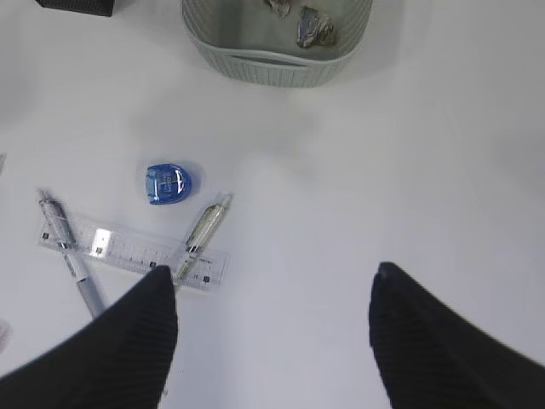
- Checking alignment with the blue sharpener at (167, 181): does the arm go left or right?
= left
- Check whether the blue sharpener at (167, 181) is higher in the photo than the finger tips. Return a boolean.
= True
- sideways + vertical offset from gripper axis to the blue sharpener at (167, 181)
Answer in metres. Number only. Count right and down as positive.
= -0.090, 0.079
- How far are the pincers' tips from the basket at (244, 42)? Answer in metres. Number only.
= 0.345
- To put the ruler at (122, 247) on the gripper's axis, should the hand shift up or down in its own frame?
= down
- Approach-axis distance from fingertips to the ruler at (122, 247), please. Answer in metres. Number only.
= 0.235
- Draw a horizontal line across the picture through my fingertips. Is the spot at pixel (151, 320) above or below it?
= Below
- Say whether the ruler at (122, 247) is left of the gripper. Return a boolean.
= True
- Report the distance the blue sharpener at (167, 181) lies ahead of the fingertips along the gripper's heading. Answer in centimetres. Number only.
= 25.4
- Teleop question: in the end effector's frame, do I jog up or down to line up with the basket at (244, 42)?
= up
